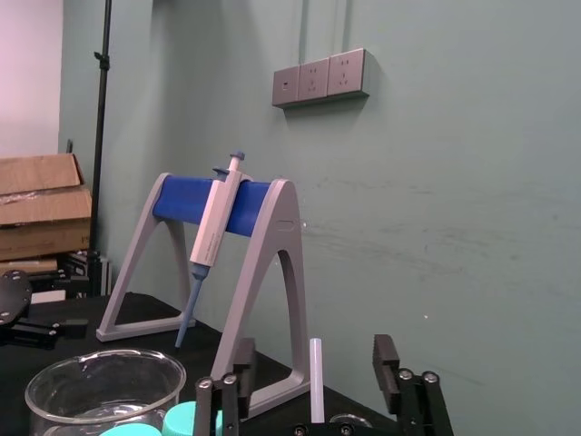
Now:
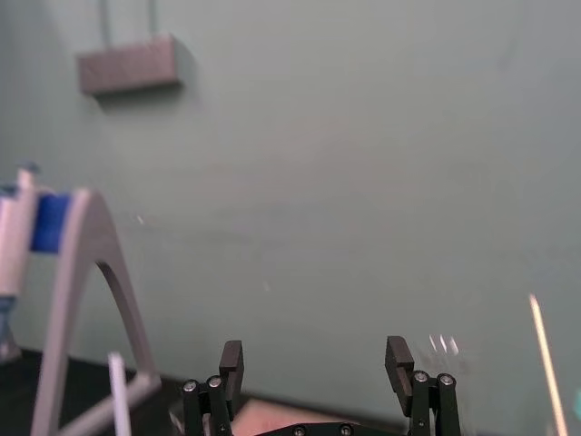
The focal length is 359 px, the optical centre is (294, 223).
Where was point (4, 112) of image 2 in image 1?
[210, 122]
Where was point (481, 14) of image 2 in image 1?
out of view
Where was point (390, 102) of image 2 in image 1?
out of view
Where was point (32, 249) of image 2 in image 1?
[226, 230]
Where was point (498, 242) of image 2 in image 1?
out of view
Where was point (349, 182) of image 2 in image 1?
[557, 210]
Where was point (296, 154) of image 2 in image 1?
[487, 173]
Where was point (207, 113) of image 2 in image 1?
[388, 124]
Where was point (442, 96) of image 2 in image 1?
out of view
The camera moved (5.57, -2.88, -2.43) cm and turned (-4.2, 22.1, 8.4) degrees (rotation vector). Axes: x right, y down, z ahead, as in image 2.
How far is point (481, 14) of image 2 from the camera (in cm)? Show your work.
Match in image 1: out of view, so can't triangulate
Depth by eye ≈ 56.0 cm
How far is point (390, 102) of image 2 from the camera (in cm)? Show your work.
Match in image 1: out of view, so can't triangulate
Depth by eye ≈ 62.2 cm
